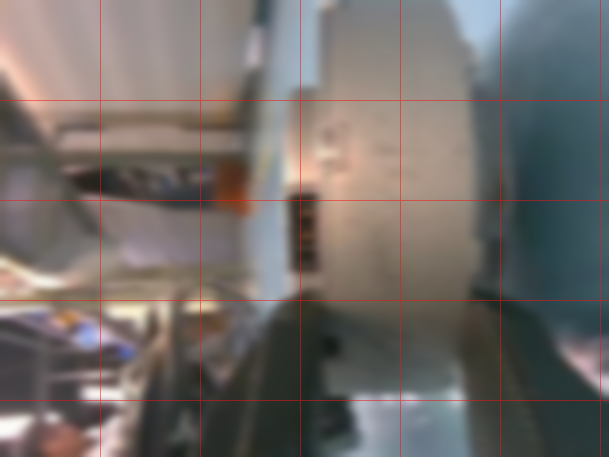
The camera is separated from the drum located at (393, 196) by 8cm.
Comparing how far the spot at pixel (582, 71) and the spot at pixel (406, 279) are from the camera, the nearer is the spot at pixel (406, 279).
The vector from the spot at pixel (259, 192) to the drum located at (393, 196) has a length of 78cm.
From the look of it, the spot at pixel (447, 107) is 9cm from the camera.
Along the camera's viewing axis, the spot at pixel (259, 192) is 86cm out.
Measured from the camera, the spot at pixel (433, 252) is 8cm away.
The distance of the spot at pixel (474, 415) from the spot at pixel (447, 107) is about 5cm.
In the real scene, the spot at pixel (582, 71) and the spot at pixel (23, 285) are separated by 96cm, point to point.
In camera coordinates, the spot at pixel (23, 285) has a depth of 89cm.
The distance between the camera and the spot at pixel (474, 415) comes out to 8cm.
